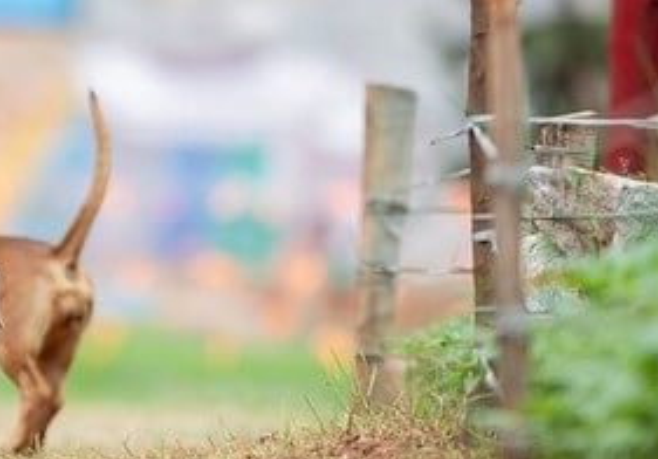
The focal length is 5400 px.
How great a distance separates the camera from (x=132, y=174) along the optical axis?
1923 inches

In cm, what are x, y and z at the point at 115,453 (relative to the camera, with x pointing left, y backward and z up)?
(71, -1810, -75)

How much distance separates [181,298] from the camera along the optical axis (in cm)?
4773

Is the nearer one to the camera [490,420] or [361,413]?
[490,420]

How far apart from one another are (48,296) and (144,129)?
29.9 meters

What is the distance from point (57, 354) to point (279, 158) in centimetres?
2999

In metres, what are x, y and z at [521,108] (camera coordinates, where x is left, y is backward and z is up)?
(-0.45, -12.68, 0.28)

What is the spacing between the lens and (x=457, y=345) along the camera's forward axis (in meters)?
16.5

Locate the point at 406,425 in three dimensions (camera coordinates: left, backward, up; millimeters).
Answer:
(-223, -15570, -564)

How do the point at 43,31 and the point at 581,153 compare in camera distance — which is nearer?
the point at 581,153

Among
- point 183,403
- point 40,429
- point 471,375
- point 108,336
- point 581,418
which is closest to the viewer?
point 581,418

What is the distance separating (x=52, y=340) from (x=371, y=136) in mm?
1583

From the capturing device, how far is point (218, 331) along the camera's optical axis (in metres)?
45.9

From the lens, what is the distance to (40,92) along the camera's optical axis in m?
49.3

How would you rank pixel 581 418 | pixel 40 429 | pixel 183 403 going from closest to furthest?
1. pixel 581 418
2. pixel 40 429
3. pixel 183 403

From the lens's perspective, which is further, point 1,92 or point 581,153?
point 1,92

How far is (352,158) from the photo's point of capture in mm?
49613

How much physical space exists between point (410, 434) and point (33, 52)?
34339 mm

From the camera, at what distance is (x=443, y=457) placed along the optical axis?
1437 cm

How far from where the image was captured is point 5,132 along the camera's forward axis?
48.9m

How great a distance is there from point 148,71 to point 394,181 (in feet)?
96.5

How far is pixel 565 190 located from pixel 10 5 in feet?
109

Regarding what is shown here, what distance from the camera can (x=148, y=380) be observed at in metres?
34.5
